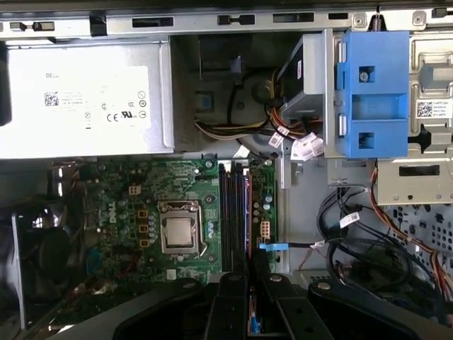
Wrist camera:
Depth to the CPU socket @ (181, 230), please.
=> 344 mm.
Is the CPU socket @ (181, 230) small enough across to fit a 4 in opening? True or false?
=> True.
